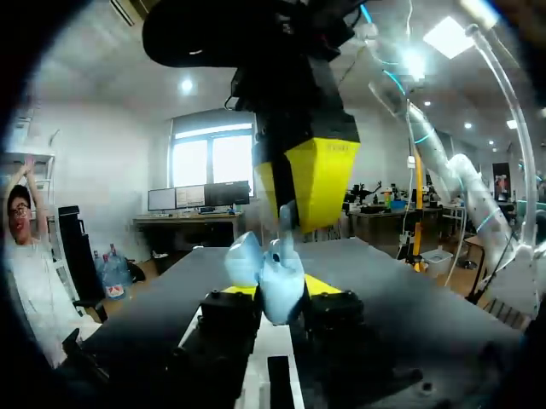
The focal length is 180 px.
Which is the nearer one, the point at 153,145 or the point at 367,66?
the point at 367,66

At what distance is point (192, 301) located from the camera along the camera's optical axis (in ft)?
0.97

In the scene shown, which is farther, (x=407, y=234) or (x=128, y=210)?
(x=128, y=210)

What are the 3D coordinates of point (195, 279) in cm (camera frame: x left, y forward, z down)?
(21.6, 39.4, 18.2)

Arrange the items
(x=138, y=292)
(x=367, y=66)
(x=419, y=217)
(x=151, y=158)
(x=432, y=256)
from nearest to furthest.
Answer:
(x=138, y=292) < (x=419, y=217) < (x=432, y=256) < (x=367, y=66) < (x=151, y=158)

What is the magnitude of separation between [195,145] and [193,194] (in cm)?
100.7

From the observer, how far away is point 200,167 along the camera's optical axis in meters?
2.81

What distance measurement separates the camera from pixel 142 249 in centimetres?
214.8

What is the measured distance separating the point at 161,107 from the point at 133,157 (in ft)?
3.09

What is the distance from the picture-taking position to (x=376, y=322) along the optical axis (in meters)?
0.21

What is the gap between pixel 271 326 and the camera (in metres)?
0.23

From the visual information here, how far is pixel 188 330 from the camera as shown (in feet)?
0.67

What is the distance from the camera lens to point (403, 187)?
2677mm

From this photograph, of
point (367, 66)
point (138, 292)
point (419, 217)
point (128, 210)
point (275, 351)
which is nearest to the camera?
point (275, 351)

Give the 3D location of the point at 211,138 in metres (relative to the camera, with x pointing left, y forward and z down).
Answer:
(1.211, 2.786, -1.215)

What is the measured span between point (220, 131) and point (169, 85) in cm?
125.0

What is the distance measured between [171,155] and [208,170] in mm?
807

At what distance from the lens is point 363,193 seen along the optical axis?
176.5cm

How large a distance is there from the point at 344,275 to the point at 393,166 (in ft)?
10.10

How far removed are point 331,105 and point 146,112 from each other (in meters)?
3.52

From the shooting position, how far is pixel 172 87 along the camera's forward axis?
5.827 ft

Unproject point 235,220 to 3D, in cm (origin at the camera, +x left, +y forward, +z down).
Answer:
(54.1, 207.2, 14.0)

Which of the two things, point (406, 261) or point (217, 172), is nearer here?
point (406, 261)
